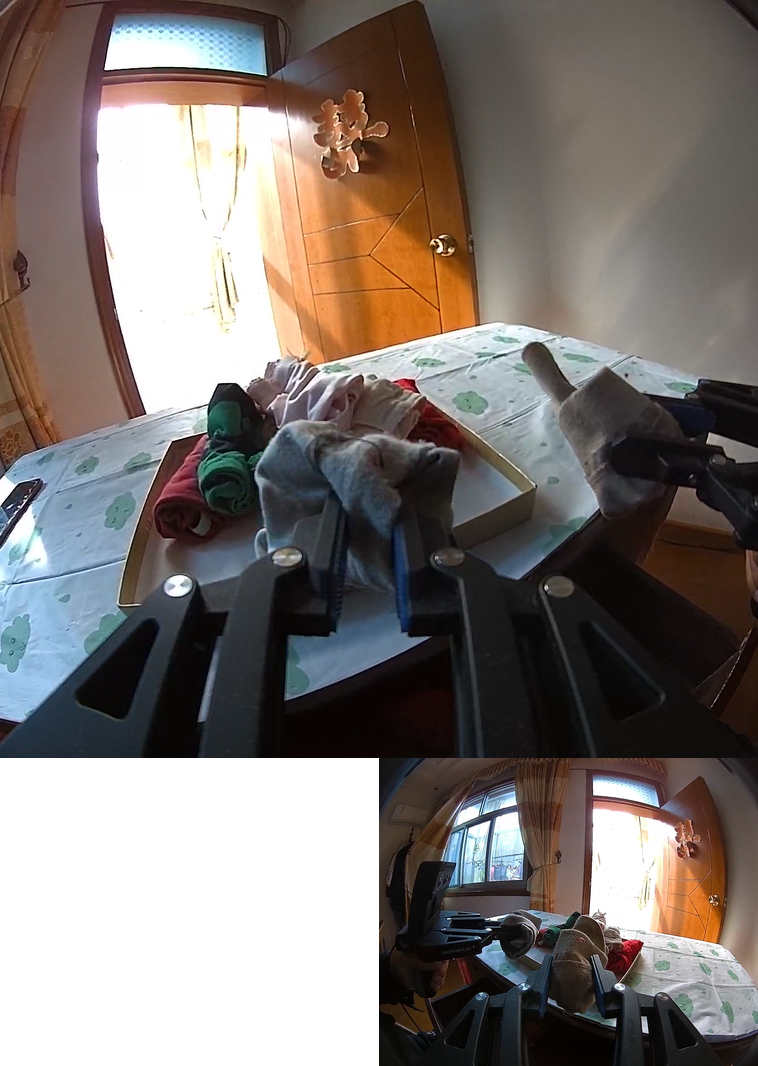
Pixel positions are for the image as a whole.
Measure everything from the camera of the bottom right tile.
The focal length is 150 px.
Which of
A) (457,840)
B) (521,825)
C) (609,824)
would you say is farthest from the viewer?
(609,824)

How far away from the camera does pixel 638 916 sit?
108.79 inches

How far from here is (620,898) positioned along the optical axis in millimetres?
2754

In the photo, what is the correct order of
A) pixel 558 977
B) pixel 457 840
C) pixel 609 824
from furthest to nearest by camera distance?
1. pixel 609 824
2. pixel 457 840
3. pixel 558 977

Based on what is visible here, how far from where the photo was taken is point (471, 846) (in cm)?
147.4

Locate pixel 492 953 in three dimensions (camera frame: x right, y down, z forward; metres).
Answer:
(-0.204, 0.084, 0.340)

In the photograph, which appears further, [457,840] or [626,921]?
[626,921]

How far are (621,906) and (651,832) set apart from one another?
5.708 ft

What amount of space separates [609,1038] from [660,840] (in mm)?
1729

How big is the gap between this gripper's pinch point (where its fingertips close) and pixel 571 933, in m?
0.025

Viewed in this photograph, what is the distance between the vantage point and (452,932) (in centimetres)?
13.3

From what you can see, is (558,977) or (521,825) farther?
(521,825)

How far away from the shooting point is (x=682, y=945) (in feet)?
1.415

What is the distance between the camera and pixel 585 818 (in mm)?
1145

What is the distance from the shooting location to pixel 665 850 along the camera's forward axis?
1059 mm

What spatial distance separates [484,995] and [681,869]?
1301 millimetres

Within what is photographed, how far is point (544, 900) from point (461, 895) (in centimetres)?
119.7

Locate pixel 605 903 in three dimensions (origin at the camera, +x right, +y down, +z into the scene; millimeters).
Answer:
(681, -351, 2804)

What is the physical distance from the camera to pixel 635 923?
9.201 feet

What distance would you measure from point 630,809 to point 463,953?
1852mm

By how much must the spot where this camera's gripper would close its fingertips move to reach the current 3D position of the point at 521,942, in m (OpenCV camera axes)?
(-0.073, -0.005, 0.076)

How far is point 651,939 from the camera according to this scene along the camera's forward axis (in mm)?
502

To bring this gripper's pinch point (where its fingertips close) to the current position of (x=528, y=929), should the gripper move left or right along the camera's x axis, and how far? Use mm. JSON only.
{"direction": "left", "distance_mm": 61}

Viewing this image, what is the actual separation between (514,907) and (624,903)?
2.146 meters

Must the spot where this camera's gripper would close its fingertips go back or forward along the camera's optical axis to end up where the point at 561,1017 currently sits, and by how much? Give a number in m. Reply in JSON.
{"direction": "forward", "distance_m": 0.053}

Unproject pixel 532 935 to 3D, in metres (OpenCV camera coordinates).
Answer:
(-0.055, 0.020, 0.210)
